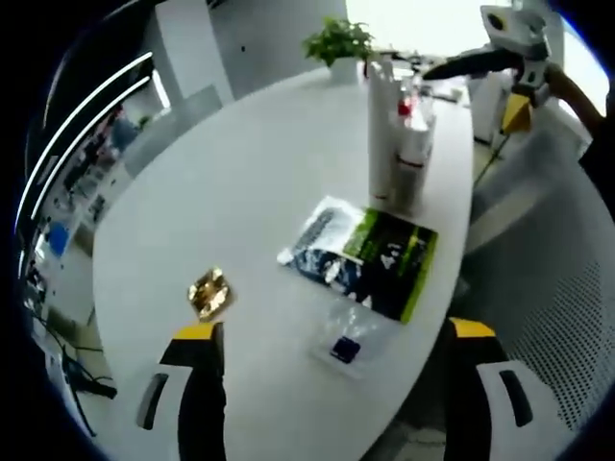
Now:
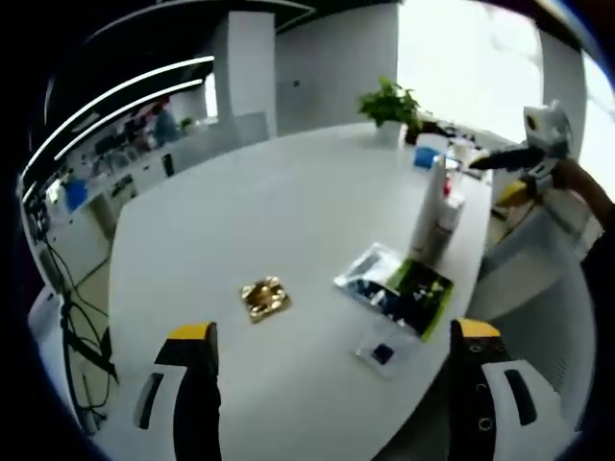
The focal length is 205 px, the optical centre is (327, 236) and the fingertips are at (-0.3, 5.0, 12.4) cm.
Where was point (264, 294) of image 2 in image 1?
[208, 291]
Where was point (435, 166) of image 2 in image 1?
[376, 78]
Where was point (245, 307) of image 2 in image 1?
[194, 311]
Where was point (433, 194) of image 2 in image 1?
[382, 114]
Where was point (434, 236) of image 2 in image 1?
[400, 175]
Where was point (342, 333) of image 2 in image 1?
[294, 328]
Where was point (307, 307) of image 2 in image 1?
[252, 299]
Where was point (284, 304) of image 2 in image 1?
[228, 299]
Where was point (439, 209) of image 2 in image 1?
[397, 135]
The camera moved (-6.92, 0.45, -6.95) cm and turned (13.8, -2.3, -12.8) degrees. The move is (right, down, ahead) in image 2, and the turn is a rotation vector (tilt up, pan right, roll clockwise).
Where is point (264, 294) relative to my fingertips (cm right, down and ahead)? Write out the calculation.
In image 1: (208, 291)
Lens distortion: too large to triangulate
Depth ≈ 28.1 cm
Right of the camera ≈ -9.2 cm
Down from the camera ≈ 8.5 cm
From the fingertips = (right, down, depth) − fingertips = (-9.2, 8.5, 28.1) − (-0.3, 5.0, 12.4) = (-8.9, 3.5, 15.7) cm
Between the fingers? no
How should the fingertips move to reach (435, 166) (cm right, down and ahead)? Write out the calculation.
In image 1: (376, 78)
Lens distortion: too large to triangulate
Depth ≈ 21.2 cm
Right of the camera ≈ 13.1 cm
Down from the camera ≈ -8.5 cm
From the fingertips = (right, down, depth) − fingertips = (13.1, -8.5, 21.2) − (-0.3, 5.0, 12.4) = (13.4, -13.5, 8.8) cm
Between the fingers? no
